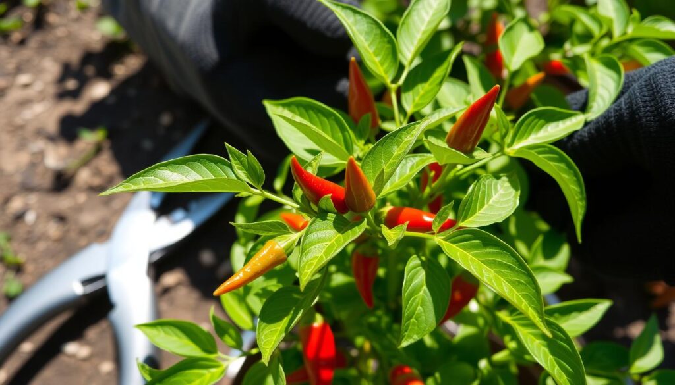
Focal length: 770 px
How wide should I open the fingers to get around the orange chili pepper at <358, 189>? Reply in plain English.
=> About 0.013 m.
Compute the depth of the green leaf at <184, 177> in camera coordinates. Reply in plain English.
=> 0.391 m or so.
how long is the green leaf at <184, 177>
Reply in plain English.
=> 0.073 m.
